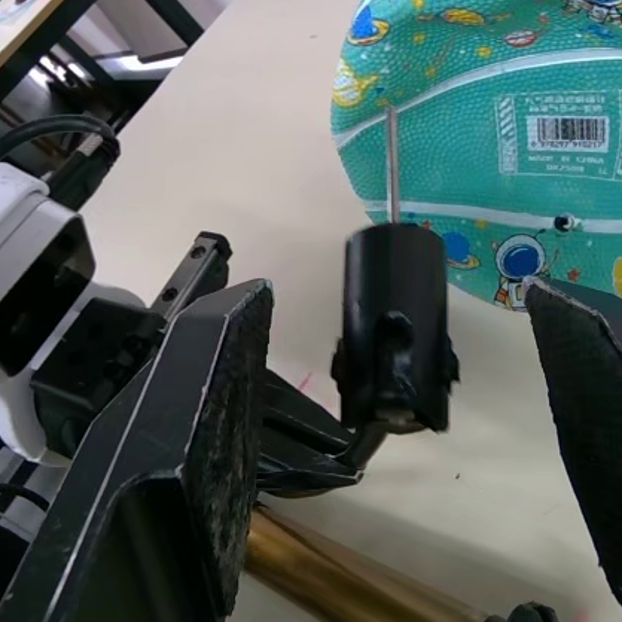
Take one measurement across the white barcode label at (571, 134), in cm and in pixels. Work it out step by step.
Real size: about 2.8 cm
Edges: (528, 134), (607, 134)
Apparent size = 607 - 528 = 79 px
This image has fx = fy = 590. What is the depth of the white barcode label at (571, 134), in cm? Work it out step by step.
Distance = focal length * real size / apparent size = 590 * 2.8 / 79 = 20.9 cm
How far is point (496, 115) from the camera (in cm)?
22.2
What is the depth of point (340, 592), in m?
0.220
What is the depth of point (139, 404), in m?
0.065
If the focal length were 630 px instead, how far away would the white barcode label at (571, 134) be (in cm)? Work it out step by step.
Distance = focal length * real size / apparent size = 630 * 2.8 / 79 = 22.3 cm
